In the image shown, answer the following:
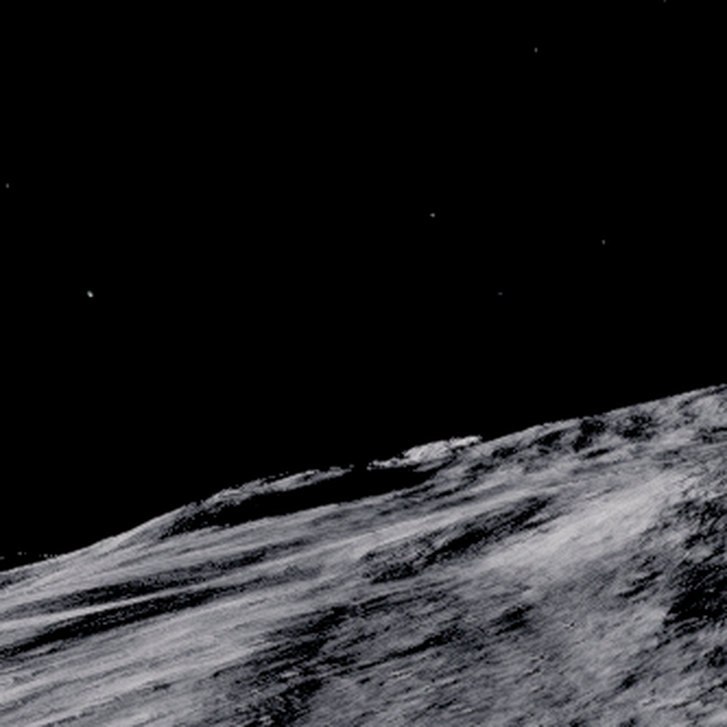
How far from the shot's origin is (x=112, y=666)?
87.5 ft

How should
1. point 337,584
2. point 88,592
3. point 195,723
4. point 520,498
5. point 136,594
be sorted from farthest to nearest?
point 88,592
point 136,594
point 520,498
point 337,584
point 195,723

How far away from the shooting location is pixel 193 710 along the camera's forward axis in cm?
1826

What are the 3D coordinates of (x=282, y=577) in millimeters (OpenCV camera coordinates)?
(-5175, 14576, 46051)

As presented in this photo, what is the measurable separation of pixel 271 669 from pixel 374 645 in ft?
10.5

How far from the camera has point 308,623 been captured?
27.2 meters

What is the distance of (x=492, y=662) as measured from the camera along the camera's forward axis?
17218mm

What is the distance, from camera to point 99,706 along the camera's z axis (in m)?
21.1

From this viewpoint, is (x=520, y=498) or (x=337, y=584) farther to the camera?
(x=520, y=498)

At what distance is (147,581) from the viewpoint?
76.4m

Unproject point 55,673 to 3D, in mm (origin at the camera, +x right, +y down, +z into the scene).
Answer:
(-11904, 12473, 28127)

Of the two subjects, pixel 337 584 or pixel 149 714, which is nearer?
pixel 149 714

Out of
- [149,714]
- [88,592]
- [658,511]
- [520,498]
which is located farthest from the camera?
[88,592]

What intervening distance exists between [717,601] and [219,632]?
20.0 m

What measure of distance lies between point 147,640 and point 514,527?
22811 millimetres

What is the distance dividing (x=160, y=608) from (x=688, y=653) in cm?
3516

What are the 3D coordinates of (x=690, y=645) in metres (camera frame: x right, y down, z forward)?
(8.04, 6.98, 15.30)

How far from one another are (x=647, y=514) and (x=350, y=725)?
80.8 feet

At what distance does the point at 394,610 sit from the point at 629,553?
994 cm

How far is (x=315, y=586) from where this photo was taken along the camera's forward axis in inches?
1561

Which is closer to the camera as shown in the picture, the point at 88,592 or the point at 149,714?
the point at 149,714

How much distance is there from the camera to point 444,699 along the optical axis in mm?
14994

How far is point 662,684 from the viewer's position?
13.1m
